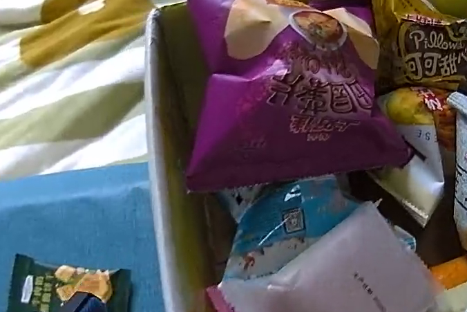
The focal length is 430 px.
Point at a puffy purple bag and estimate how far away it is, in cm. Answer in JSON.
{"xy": [282, 93], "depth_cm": 20.5}
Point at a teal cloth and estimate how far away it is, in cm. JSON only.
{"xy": [12, 225], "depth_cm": 28.5}
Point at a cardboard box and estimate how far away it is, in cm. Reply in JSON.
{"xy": [178, 308], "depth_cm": 15.2}
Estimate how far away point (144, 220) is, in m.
0.301
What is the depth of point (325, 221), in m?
0.221
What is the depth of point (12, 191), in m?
0.306
